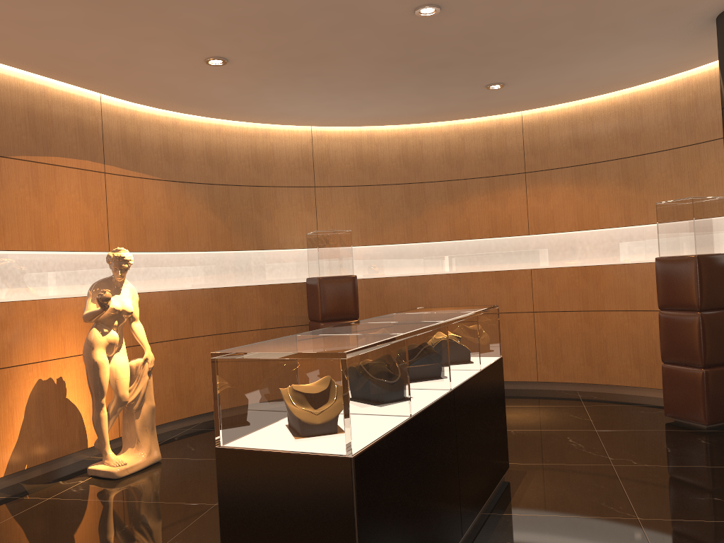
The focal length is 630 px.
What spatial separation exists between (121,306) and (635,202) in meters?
5.28

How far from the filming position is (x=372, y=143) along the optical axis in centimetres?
779

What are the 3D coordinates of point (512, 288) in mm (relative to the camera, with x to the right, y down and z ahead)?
(1822, 209, 7566)

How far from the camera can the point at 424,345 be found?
3003mm

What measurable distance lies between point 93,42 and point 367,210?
3.88 m

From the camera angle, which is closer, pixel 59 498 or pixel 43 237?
pixel 59 498

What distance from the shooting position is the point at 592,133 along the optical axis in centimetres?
705

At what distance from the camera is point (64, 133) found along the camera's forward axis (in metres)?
5.53

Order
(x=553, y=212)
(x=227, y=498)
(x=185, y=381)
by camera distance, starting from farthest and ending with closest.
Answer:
(x=553, y=212) > (x=185, y=381) > (x=227, y=498)

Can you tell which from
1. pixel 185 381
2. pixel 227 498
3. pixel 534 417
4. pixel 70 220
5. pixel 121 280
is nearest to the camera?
pixel 227 498

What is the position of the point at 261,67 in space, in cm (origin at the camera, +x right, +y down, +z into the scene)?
(-85, -174, 534)

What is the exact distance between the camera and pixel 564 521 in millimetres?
3635

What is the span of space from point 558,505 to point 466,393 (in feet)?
3.30

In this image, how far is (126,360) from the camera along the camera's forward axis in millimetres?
5208

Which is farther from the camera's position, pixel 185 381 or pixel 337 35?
pixel 185 381

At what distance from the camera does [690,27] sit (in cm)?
499

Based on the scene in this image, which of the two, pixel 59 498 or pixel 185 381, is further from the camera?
pixel 185 381

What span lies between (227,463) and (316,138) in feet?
18.7

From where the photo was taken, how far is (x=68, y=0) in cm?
391

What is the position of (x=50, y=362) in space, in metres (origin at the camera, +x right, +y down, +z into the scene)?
(-2.62, 0.76, 5.27)

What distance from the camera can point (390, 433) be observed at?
8.35 feet

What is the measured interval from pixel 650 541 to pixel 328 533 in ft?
6.59

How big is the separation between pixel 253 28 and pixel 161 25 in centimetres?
63
